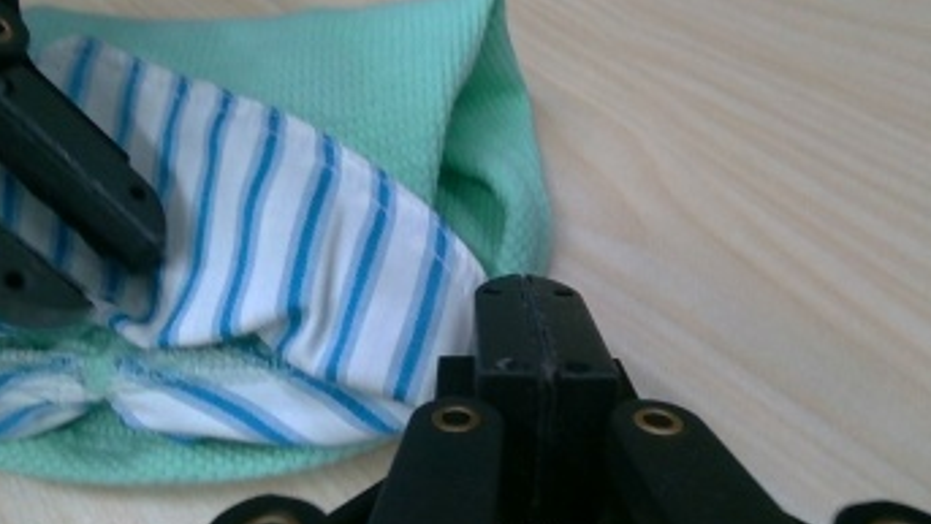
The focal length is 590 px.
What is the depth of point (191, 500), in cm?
12.8
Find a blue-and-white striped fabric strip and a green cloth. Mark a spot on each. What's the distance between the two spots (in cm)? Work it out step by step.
Blue-and-white striped fabric strip: at (275, 343), depth ≈ 12.0 cm
Green cloth: at (394, 71), depth ≈ 14.3 cm
Difference across the image ≈ 6.7 cm
Depth difference = 14.3 − 12.0 = 2.3 cm
Total distance = √(difference across the image² + depth difference²) = √(6.7² + 2.3²) = 7.1 cm
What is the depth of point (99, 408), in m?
0.13
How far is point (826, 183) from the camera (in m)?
0.16
